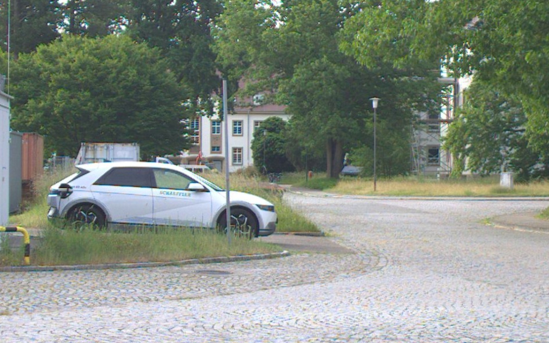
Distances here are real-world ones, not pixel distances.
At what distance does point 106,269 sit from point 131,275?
1.11 m

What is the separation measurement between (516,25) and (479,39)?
7.16 ft

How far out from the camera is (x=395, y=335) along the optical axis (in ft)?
61.8

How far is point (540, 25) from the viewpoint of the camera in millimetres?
50011

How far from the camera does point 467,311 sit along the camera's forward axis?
71.4ft

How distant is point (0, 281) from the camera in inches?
1108

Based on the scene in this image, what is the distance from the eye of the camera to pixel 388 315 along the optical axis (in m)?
21.0

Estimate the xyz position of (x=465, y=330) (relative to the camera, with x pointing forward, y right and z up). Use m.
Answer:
(19.42, 1.86, -1.54)

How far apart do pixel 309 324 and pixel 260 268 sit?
12.2m

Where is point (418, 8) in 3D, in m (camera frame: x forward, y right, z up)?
(57.26, 4.11, 4.63)

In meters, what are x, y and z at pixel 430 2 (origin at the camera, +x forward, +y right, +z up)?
(57.30, 4.47, 4.82)

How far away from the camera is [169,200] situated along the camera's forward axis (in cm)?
3944

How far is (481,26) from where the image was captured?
5513cm

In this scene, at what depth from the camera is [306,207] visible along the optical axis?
47888 mm

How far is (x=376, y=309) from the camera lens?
72.1 ft

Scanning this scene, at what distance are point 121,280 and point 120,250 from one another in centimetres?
331
